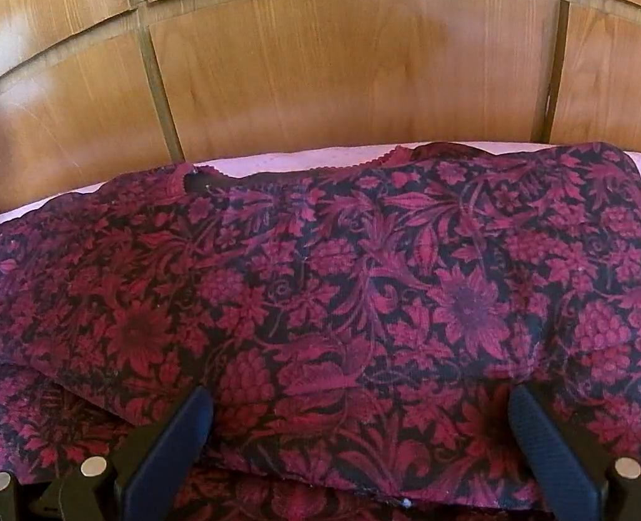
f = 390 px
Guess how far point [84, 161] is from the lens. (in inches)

In this image, the depth of point [84, 161] is roughly 15.2 inches.

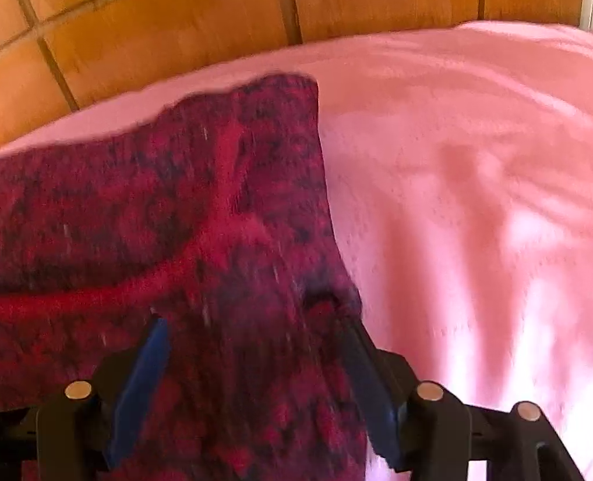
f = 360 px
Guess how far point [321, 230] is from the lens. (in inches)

In this image, the depth of point [321, 230] is roughly 7.0 inches.

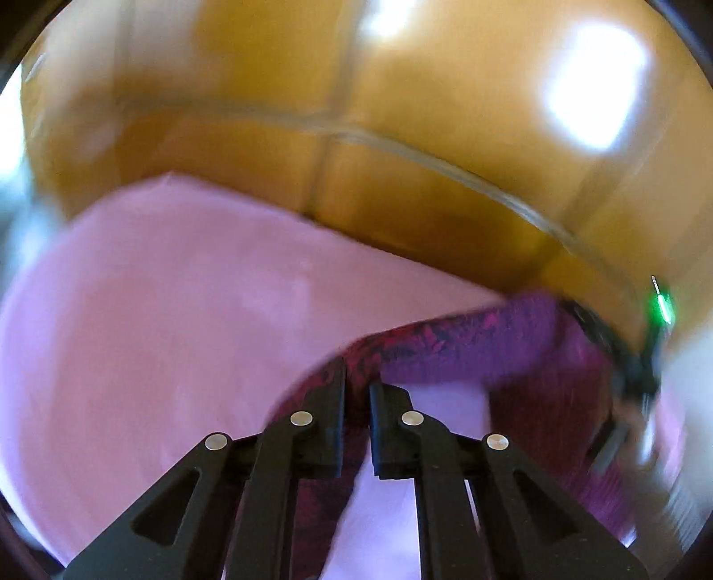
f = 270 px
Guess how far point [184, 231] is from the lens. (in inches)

In this image, the depth of point [184, 231] is roughly 12.5 inches.

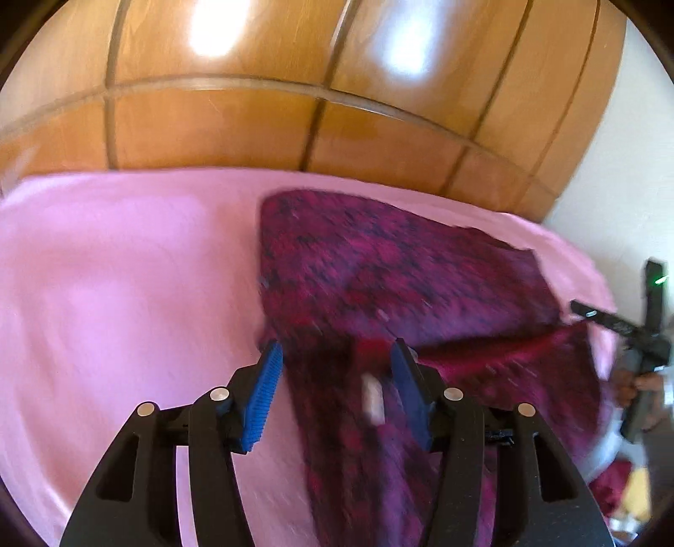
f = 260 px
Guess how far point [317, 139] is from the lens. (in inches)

In this image, the depth of point [317, 139] is roughly 15.8 inches.

